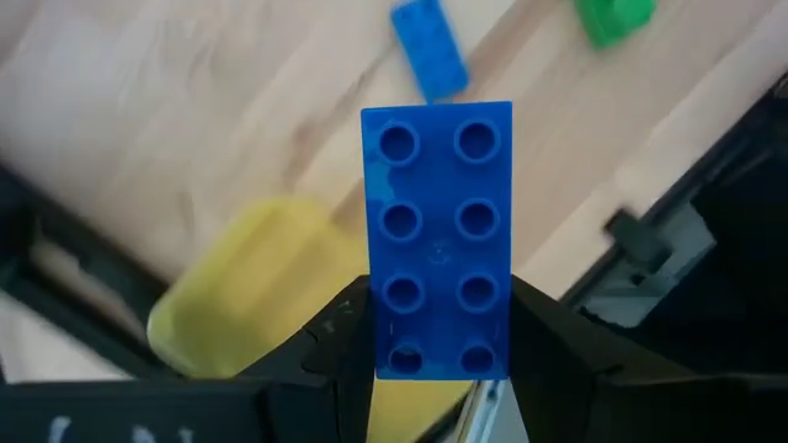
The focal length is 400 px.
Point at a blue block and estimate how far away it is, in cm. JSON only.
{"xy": [436, 145], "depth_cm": 8.7}
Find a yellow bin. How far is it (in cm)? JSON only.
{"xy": [283, 260], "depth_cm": 31.3}
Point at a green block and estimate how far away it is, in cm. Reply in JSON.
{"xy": [611, 17], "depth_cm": 25.8}
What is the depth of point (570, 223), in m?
0.320
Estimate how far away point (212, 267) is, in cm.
30.6
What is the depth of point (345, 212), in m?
0.307
